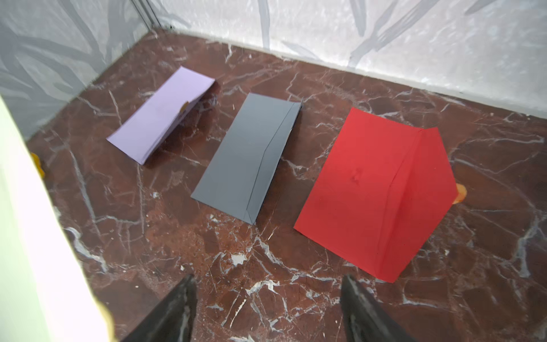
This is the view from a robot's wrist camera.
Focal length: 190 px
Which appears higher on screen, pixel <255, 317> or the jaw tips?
The jaw tips
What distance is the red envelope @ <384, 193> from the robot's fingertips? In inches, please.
Approx. 9.3 in
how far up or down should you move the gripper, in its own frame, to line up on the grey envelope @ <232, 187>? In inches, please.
Down by 2.6 in
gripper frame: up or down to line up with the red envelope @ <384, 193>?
Down
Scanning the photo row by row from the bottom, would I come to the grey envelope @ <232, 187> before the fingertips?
No
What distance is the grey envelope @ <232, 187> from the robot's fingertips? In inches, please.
Approx. 8.5 in
